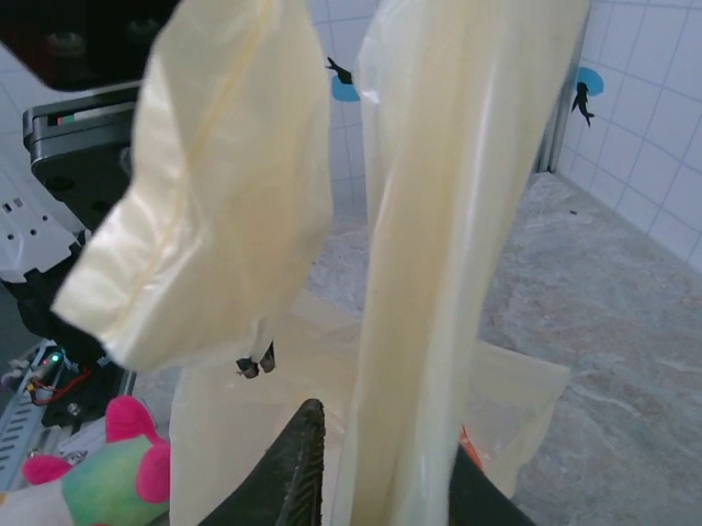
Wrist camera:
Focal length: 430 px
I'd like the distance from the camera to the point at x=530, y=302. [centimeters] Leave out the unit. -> 54.2
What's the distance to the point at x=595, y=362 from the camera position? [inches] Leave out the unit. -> 18.2
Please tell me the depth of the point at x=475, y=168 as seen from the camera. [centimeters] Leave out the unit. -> 7.3
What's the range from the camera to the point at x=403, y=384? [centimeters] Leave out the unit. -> 7.9
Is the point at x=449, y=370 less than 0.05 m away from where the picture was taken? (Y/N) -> N
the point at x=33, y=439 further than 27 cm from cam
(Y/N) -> Y
